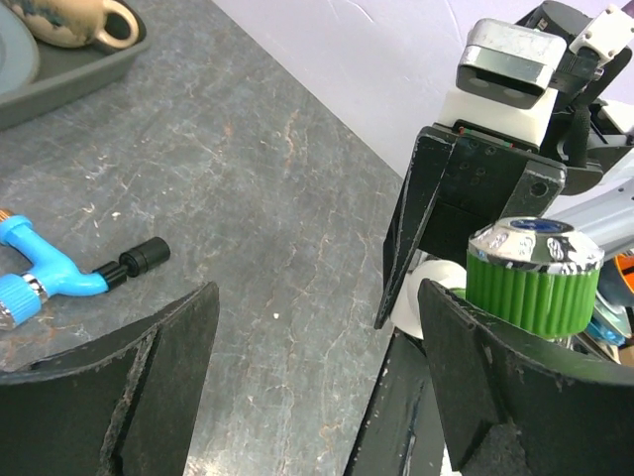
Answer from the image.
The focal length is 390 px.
Prompt: Are the camera and the spot at pixel (x=87, y=297) less than 6 inches apart?
Response: Nope.

Prompt: Estimate the camera's range to the spot at pixel (x=290, y=315). Tell me briefly.
Response: Estimated at 18.1 inches.

Prompt: What is the true 3D distance from the spot at pixel (x=76, y=166) to the spot at pixel (x=290, y=315)? Tell me briefly.
Response: Somewhere around 11.2 inches.

Prompt: What's the distance from my viewpoint to the spot at pixel (x=162, y=304)? Tell me briefly.
Response: Close to 15.0 inches.

Prompt: Please estimate how far the spot at pixel (x=162, y=304) lies from the spot at pixel (x=107, y=386). Tell me briefly.
Response: Just about 13.1 inches.

Prompt: The spot at pixel (x=286, y=108) is how far from the camera? Answer in a sentence.
Response: Its depth is about 27.3 inches.

Prompt: What's the camera depth reading for the spot at pixel (x=76, y=166)? Tell me briefly.
Response: Roughly 16.0 inches.

Prompt: What's nearer the camera in this picture, the spot at pixel (x=377, y=176) or the spot at pixel (x=107, y=386)? Answer in a sentence.
Response: The spot at pixel (x=107, y=386) is the nearer one.

